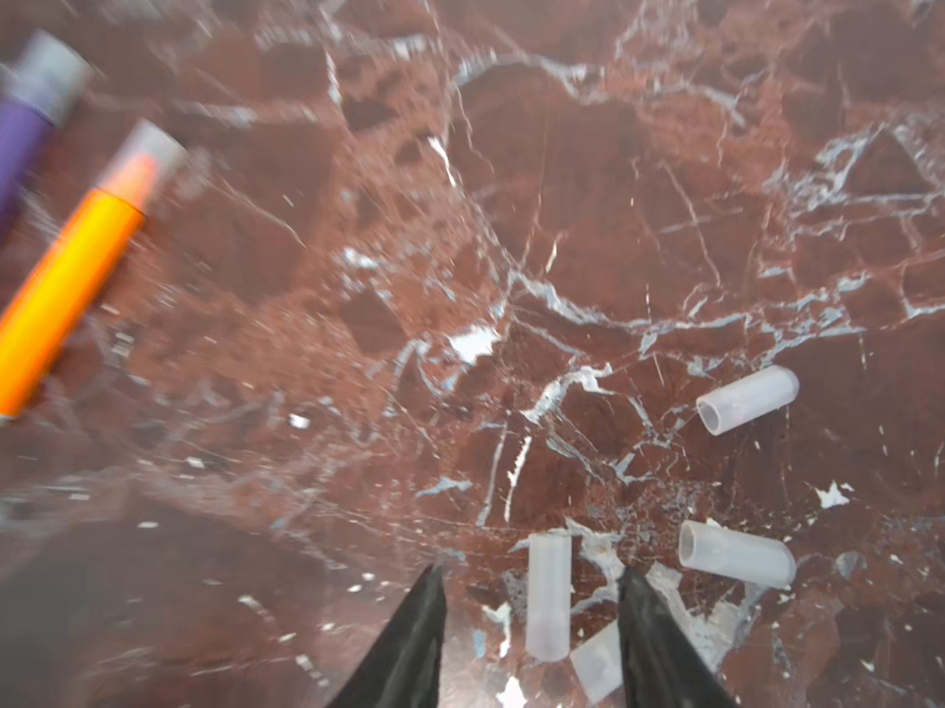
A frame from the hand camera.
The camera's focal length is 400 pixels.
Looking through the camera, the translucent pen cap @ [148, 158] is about 0.185 m away.
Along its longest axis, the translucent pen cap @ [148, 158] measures 0.036 m.
